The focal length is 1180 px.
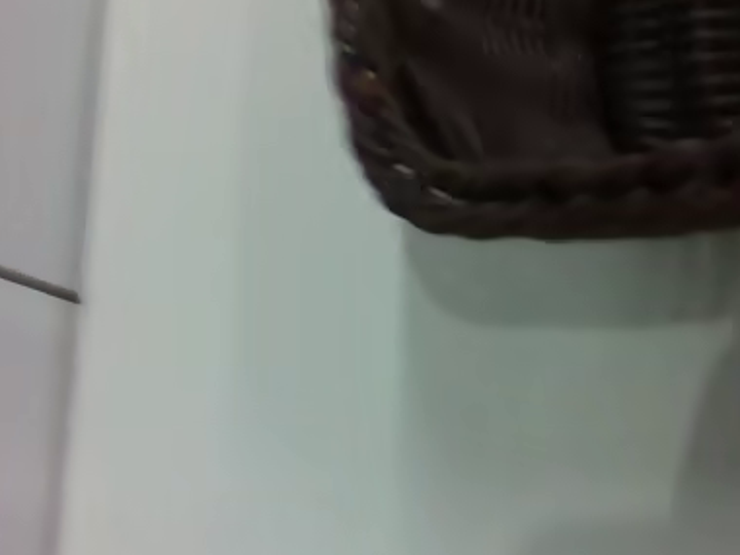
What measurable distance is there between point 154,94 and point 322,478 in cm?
15.9

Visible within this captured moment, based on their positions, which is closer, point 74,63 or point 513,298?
point 513,298

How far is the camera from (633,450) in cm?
28.5

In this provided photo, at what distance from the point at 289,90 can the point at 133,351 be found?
0.10 metres

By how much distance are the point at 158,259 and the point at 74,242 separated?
60mm

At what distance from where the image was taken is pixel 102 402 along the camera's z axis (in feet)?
1.34

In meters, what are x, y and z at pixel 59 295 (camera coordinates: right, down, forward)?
(-0.114, 0.007, 0.443)

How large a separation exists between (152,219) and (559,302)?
0.543 feet

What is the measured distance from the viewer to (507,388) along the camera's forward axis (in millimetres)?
307

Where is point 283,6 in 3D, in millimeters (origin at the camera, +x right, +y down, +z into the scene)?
(-27, -86, 385)

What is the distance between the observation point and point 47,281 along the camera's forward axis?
442mm

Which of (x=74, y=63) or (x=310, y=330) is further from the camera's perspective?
(x=74, y=63)

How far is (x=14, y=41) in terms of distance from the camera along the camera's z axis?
457 mm

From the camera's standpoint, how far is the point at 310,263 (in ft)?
1.17

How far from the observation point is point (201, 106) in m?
0.40

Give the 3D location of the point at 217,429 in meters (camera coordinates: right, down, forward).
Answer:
(-0.048, 0.047, 0.370)

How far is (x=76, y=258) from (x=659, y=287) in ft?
0.79

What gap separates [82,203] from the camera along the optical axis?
1.491 ft

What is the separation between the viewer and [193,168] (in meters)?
0.40

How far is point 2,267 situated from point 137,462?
93 mm

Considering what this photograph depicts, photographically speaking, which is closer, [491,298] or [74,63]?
[491,298]
